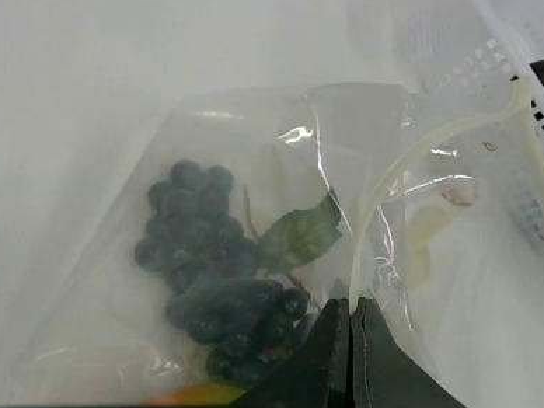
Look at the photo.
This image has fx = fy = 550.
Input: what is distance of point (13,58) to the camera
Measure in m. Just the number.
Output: 0.312
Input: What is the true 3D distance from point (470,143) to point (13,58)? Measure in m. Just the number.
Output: 0.329
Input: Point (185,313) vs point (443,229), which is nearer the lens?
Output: point (185,313)
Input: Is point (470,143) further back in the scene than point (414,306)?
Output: yes
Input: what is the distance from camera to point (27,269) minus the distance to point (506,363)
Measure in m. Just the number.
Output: -0.120
